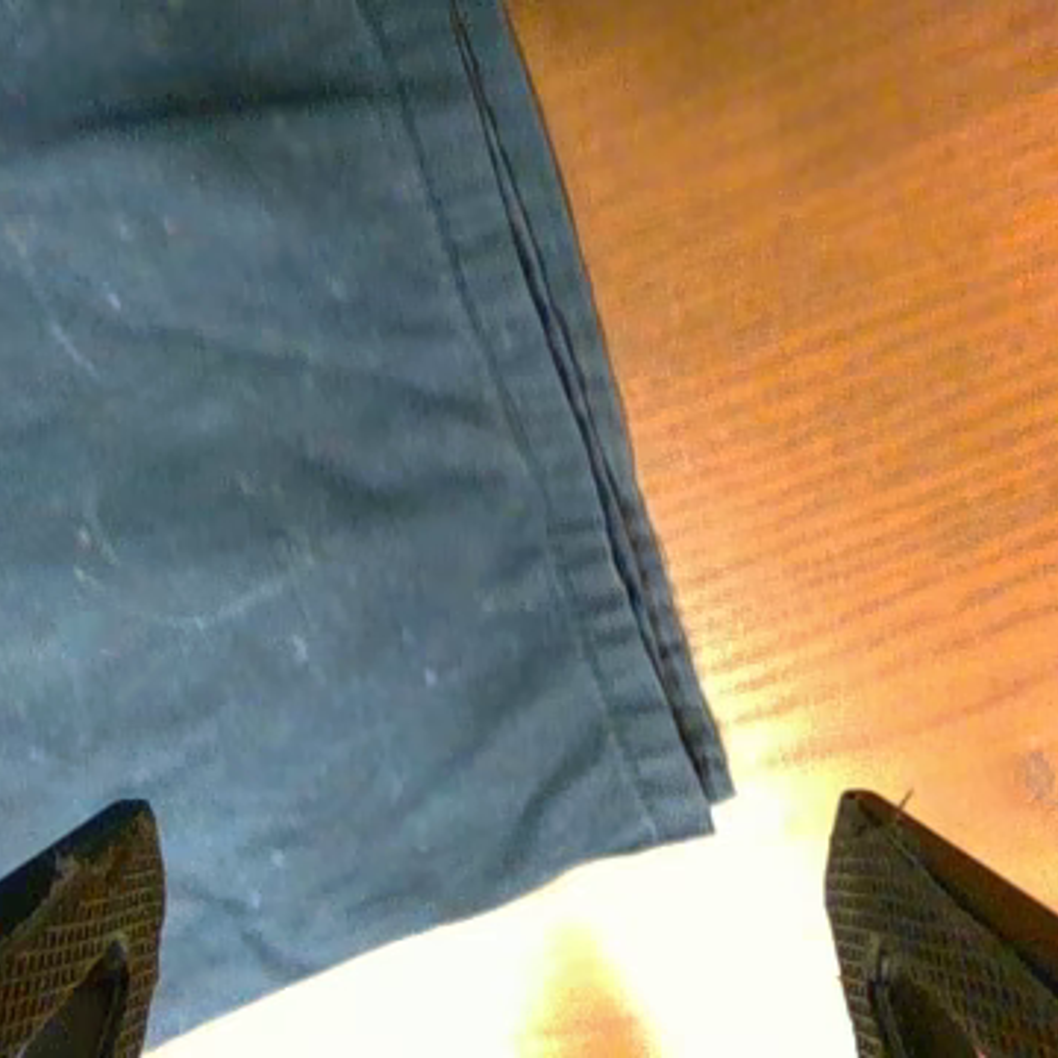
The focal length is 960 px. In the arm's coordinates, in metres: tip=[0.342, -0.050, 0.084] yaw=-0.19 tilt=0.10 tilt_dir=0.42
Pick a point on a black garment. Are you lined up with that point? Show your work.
Black garment: pixel (95, 474)
Going straight down, the gripper lands at: (452, 531)
Offset right in the image ≈ -0.065 m
Offset up in the image ≈ 0.012 m
Image right, in the arm's axes = (cos(yaw), sin(yaw)) = (cos(-0.19), sin(-0.19)) = (0.982, -0.189)
Image up, in the arm's axes = (-sin(yaw), cos(yaw)) = (0.189, 0.982)
Move = offset right · image right + offset up · image up = -0.065 · (0.982, -0.189) + 0.012 · (0.189, 0.982) = (-0.062, 0.024) m
Target = tip + move = (0.342, -0.050) + (-0.062, 0.024) = (0.280, -0.026) m
Distance to move = √((-0.062)² + 0.024²) = 0.066 m
Lined up (within 0.02 m)? 0.066 ≥ 0.02, so no
